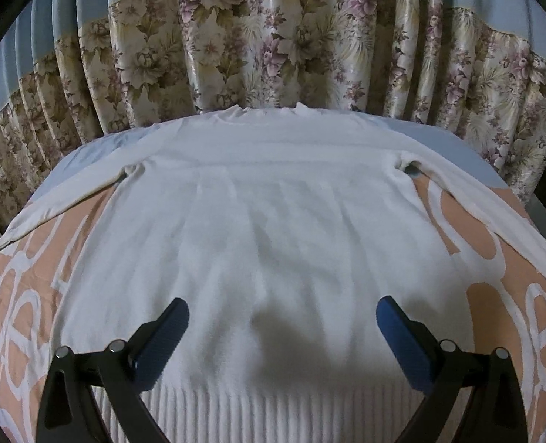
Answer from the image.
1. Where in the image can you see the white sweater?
(266, 225)
